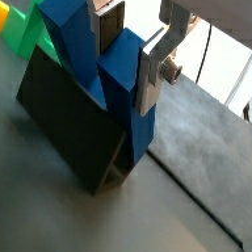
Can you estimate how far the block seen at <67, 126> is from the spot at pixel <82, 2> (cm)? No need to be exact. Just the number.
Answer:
8
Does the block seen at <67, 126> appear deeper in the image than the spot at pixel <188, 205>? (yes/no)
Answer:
No
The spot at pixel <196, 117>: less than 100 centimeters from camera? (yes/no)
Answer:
Yes
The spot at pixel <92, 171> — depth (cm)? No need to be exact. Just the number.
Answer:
17
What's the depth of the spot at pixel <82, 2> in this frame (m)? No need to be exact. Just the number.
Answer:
0.16
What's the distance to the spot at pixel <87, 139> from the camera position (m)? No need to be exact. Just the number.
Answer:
0.17
